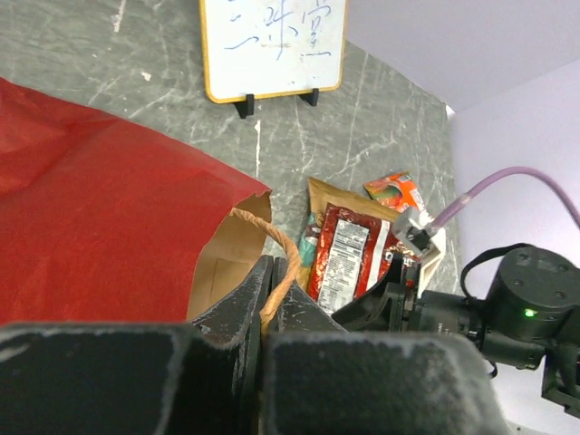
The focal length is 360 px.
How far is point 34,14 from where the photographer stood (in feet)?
1.34

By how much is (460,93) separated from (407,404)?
1.07m

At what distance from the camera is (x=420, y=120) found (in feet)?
2.91

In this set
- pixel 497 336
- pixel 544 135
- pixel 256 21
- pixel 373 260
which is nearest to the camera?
pixel 497 336

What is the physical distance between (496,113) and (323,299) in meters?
0.74

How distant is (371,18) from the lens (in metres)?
0.72

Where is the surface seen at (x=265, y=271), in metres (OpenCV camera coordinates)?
(-0.008, 0.018, 0.123)

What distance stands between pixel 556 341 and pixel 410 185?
47.3 centimetres

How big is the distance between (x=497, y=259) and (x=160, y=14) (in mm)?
869

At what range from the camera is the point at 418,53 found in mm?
809

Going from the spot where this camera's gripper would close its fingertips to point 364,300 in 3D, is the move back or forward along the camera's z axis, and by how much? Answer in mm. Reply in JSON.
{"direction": "forward", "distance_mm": 231}

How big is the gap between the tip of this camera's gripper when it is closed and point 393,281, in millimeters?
232

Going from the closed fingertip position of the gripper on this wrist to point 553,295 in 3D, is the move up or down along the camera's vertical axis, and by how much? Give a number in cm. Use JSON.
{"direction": "down", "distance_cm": 4.0}

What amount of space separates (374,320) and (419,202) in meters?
0.43

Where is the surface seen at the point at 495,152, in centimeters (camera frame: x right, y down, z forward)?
(53.0, -17.3, 90.5)

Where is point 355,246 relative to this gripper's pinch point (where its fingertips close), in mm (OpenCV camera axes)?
(105, 23, 417)

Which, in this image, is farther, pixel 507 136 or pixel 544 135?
pixel 507 136

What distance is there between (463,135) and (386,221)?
1.869ft

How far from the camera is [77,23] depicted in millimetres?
434

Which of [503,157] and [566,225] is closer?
[566,225]

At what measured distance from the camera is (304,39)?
0.58 m

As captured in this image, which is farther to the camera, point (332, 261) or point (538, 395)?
point (538, 395)

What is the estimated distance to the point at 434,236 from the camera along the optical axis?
0.32 m

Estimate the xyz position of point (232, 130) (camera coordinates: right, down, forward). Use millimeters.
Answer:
(-87, -136, 541)

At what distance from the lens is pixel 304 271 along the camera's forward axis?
0.55 metres

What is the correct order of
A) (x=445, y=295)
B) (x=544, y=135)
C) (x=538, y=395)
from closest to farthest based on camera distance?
(x=445, y=295) → (x=538, y=395) → (x=544, y=135)

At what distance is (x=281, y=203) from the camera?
1.875 ft
